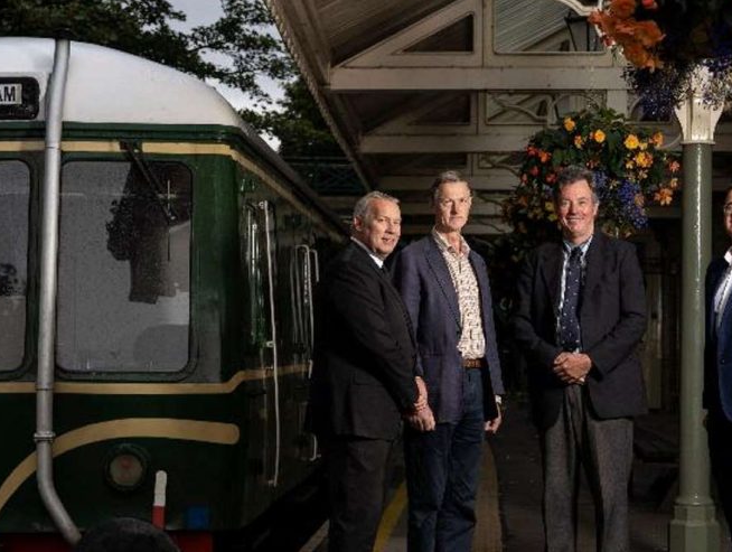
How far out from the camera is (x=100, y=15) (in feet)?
84.3

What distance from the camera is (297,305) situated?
11.2 meters

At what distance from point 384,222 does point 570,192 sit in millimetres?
952

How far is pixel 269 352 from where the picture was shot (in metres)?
9.29

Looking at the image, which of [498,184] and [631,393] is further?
[498,184]

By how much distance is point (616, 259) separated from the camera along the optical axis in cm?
805

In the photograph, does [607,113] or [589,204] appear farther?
[607,113]

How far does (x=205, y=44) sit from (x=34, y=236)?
23.2 meters

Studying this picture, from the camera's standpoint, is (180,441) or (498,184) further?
(498,184)

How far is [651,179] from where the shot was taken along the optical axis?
463 inches

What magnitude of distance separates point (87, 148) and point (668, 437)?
51.0ft

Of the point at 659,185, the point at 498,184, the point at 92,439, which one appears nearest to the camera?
the point at 92,439

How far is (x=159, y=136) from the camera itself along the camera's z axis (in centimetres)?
792

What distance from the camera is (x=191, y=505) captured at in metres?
7.75

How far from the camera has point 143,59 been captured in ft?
26.9

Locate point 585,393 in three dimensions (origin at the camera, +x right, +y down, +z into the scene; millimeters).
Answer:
(957, 512, 7975)

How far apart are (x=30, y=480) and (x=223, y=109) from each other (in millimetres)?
1841

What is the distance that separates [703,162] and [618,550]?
2.77 metres

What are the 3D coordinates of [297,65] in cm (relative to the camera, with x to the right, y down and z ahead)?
(-53, -163, 1424)

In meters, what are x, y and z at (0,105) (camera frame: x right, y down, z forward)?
(-1.57, -0.73, 7.84)

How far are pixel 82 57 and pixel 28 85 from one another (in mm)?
296

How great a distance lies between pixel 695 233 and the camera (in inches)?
387

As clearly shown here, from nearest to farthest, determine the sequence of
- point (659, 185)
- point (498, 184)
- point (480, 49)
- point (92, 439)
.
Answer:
1. point (92, 439)
2. point (659, 185)
3. point (480, 49)
4. point (498, 184)
